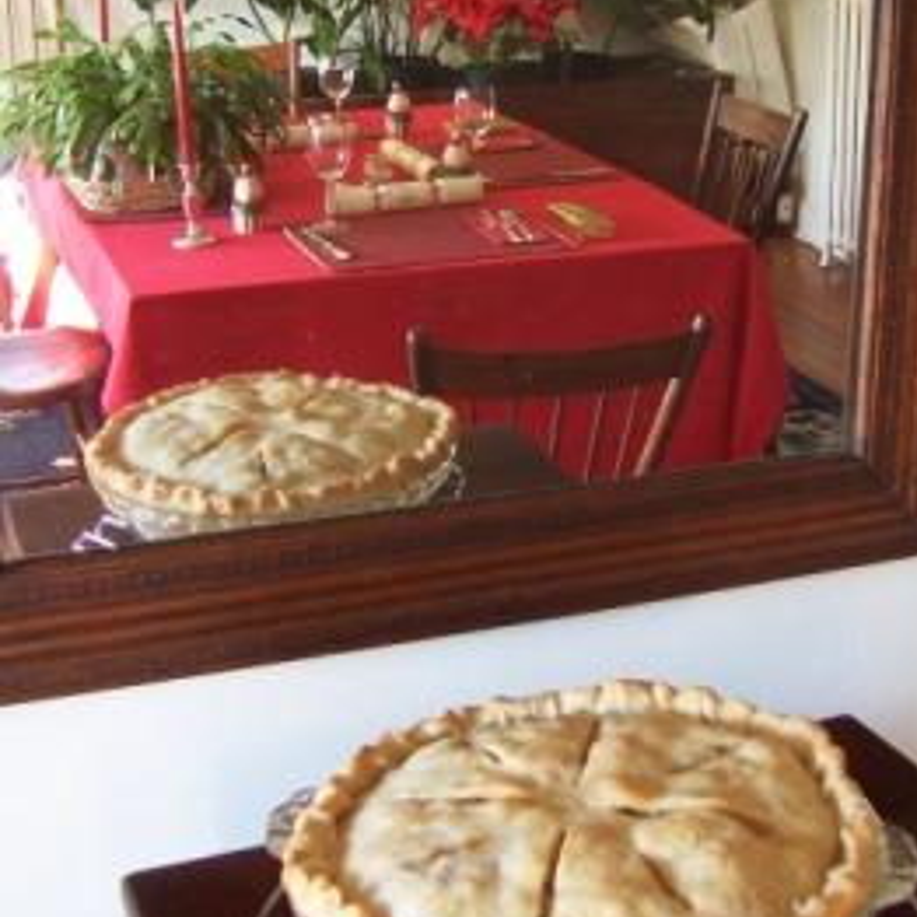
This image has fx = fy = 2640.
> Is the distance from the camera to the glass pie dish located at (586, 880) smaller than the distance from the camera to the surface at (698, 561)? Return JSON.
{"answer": true}
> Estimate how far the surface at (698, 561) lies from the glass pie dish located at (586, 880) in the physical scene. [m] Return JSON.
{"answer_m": 0.29}
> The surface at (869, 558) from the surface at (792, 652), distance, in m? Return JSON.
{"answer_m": 0.07}
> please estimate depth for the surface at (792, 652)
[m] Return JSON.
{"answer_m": 1.38}
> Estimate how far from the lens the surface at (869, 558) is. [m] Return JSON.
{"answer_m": 1.36}
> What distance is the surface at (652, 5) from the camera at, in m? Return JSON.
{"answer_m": 1.29}
